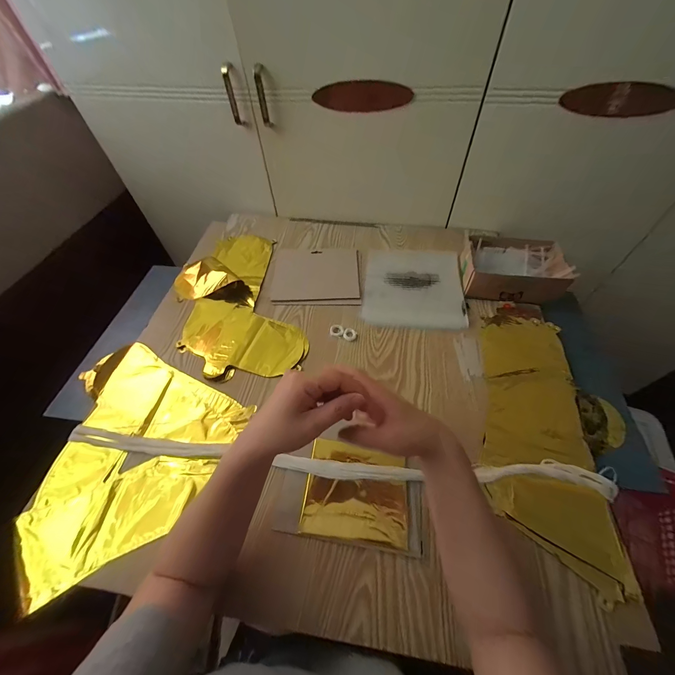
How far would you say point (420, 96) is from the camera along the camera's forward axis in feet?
1.866

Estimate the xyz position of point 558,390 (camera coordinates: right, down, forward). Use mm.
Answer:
(369, 88, 491)

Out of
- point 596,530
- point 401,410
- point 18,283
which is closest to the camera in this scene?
point 401,410

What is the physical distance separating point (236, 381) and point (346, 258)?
390 millimetres

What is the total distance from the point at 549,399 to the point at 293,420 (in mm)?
456

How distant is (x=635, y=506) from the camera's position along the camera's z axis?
753mm

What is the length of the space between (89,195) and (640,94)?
53.03 inches

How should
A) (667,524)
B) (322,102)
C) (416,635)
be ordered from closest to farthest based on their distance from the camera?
(416,635) < (322,102) < (667,524)

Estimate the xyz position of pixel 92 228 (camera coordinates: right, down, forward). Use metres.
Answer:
(-0.786, -0.349, 0.944)

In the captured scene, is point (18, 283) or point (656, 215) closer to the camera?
point (656, 215)

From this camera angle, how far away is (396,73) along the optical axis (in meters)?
0.592

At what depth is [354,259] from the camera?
71.9 cm

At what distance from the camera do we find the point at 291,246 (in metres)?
0.745

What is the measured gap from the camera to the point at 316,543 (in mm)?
385

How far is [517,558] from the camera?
368mm

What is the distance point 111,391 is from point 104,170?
0.788 m

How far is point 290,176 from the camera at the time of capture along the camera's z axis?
0.716 meters

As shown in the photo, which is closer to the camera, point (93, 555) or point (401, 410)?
point (401, 410)

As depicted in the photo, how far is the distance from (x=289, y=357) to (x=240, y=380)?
0.314 ft

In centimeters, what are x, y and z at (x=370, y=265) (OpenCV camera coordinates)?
(8.2, -18.0, 73.2)

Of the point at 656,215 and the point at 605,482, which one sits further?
the point at 656,215

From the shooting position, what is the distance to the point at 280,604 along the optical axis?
0.352m

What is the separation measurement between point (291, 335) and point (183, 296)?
277mm
